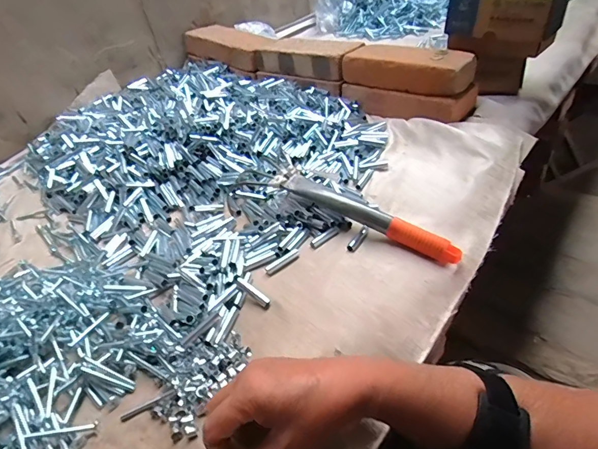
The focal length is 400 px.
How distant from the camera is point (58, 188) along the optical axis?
0.690m

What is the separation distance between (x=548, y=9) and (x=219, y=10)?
2.593ft

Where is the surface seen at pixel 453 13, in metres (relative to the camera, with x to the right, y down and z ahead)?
(0.291, -0.394, 0.737)

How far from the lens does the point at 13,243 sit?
0.595 metres

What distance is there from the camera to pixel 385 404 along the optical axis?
0.277m

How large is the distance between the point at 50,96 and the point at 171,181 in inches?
16.35

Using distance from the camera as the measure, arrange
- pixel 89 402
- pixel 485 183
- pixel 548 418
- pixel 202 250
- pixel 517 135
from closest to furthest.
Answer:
pixel 548 418 < pixel 89 402 < pixel 202 250 < pixel 485 183 < pixel 517 135

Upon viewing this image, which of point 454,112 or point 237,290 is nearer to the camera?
point 237,290

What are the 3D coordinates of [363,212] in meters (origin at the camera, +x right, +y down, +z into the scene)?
(0.079, -0.015, 0.485)

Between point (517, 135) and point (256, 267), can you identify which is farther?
point (517, 135)

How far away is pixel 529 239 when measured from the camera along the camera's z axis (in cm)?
113.2

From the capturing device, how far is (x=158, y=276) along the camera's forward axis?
472 mm

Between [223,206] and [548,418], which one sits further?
[223,206]

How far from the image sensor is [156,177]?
64.5 cm

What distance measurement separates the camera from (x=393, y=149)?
663mm

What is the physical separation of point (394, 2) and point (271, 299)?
1.179 metres

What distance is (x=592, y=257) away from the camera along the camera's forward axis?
3.642 ft

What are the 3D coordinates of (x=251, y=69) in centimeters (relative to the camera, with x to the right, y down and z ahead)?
(-11.1, -36.6, 93.8)

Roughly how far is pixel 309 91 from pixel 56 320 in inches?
24.33

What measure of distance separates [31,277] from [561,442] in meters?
0.588

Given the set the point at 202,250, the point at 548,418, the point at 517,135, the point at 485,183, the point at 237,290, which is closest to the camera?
the point at 548,418

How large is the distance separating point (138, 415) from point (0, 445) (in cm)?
11.2

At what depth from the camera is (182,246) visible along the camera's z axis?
524mm
